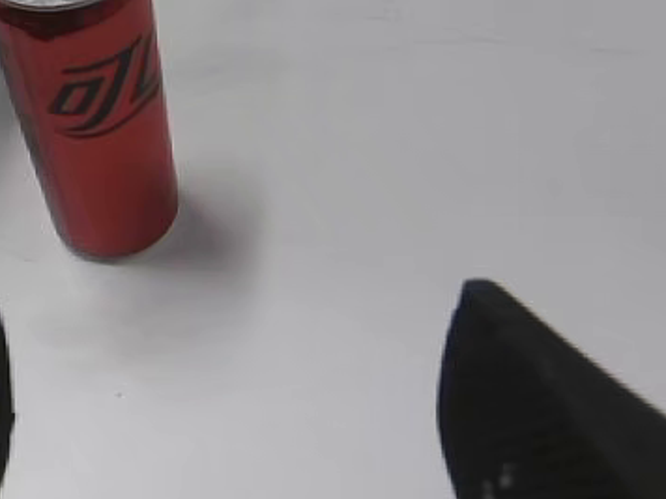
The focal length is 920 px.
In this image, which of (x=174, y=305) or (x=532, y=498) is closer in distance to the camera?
(x=532, y=498)

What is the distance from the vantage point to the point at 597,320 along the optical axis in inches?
14.55

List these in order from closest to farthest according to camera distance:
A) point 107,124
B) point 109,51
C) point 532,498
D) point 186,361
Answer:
1. point 532,498
2. point 109,51
3. point 107,124
4. point 186,361

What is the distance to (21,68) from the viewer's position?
11.33 inches

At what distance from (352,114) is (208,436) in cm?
16.8

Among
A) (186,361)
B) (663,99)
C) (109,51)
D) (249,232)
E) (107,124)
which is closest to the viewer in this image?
(109,51)

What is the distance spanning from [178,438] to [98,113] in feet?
0.40

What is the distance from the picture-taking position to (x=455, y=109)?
1.414 feet

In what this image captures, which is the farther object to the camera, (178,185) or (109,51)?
(178,185)

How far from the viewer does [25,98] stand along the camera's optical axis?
302 mm

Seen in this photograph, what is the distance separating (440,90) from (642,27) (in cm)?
10.9

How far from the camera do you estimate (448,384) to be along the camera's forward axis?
0.402ft

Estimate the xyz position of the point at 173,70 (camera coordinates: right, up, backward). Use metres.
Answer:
(-0.078, 0.088, -0.442)

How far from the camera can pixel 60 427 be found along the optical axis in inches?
13.29

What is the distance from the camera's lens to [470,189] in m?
0.40

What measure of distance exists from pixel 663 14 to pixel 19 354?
1.137 ft

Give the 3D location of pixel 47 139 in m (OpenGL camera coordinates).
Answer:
(-0.101, 0.039, -0.317)

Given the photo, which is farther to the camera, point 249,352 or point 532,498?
point 249,352

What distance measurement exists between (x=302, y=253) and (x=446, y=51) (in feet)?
0.46

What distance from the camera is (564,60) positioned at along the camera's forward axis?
17.74 inches

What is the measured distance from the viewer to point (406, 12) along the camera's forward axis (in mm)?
469

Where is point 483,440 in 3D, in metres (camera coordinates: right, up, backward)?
(0.017, -0.022, -0.111)
